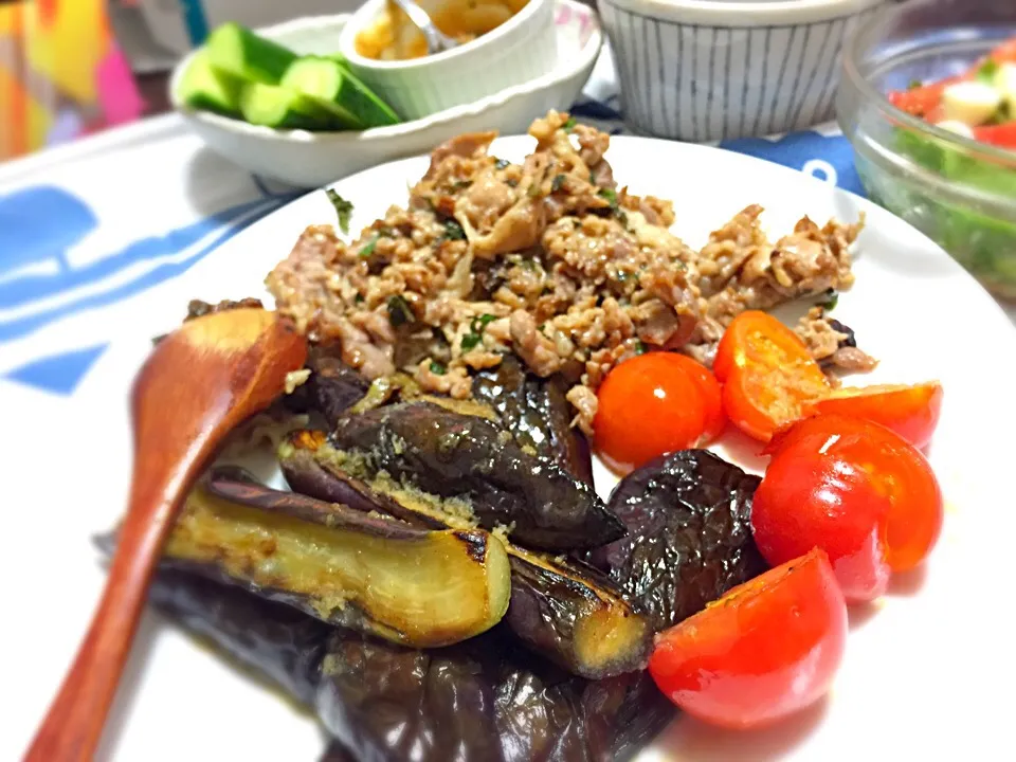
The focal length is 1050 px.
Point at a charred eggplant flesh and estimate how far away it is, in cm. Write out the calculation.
Location: (343, 562)
Endpoints: (178, 521), (505, 603)
Span in pixels = √((505 − 178)² + (603 − 521)²) = 337 px
True span ≈ 6.1 cm
Depth = focal length × true span / span in pixels = 1050 × 6.1 / 337 = 19.0 cm
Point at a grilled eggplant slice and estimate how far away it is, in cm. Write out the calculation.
Location: (538, 578)
Endpoints: (287, 445), (646, 657)
Span in pixels = √((646 − 287)² + (657 − 445)²) = 417 px
True span ≈ 7.3 cm
Depth = focal length × true span / span in pixels = 1050 × 7.3 / 417 = 18.4 cm
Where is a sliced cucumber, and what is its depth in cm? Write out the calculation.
Location: (338, 92)
Endpoints: (291, 65), (397, 123)
Span in pixels = √((397 − 291)² + (123 − 65)²) = 121 px
True span ≈ 3.9 cm
Depth = focal length × true span / span in pixels = 1050 × 3.9 / 121 = 33.8 cm
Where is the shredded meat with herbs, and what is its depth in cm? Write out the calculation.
Location: (546, 272)
Endpoints: (267, 280), (847, 268)
Span in pixels = √((847 − 267)² + (280 − 268)²) = 580 px
True span ≈ 15.0 cm
Depth = focal length × true span / span in pixels = 1050 × 15.0 / 580 = 27.2 cm
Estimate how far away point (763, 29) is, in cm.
31.3
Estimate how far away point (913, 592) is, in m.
0.203
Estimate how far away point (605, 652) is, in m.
0.178
